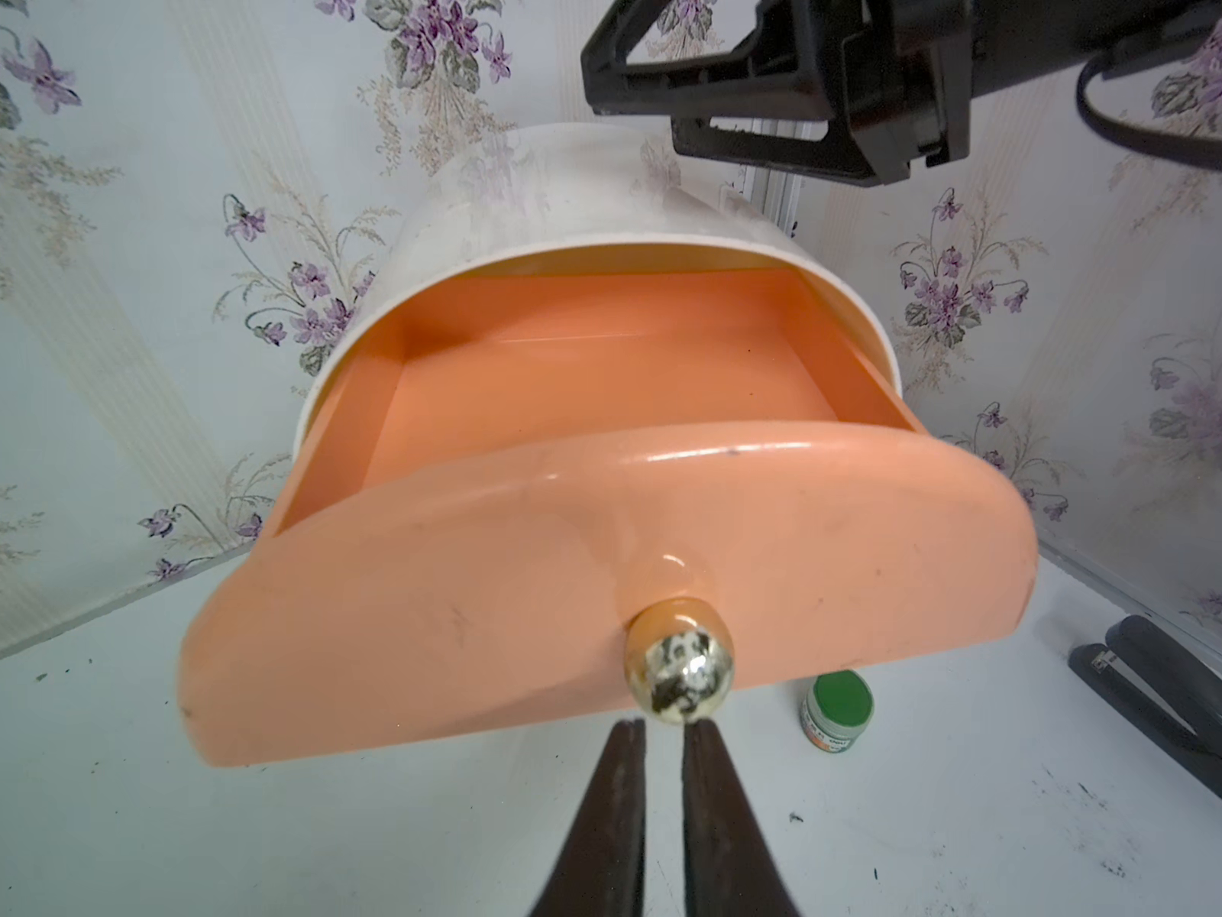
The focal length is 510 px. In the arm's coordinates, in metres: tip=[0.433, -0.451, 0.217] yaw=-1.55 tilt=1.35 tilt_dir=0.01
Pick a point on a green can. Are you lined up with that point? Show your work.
Green can: pixel (838, 704)
Spot straight below the gripper: (668, 742)
Gap right in the image ≈ 0.102 m
Gap up in the image ≈ 0.091 m
Image right, in the arm's axes = (cos(yaw), sin(yaw)) = (cos(-1.55), sin(-1.55)) = (0.021, -1.000)
Image up, in the arm's axes = (-sin(yaw), cos(yaw)) = (1.000, 0.021)
Move = gap right · image right + gap up · image up = 0.102 · (0.021, -1.000) + 0.091 · (1.000, 0.021) = (0.093, -0.100) m
Target = tip + move = (0.433, -0.451) + (0.093, -0.100) = (0.526, -0.551) m
Length of the move = √(0.093² + (-0.100)²) = 0.137 m
Lined up (within 0.02 m)? 0.137 ≥ 0.02, so no
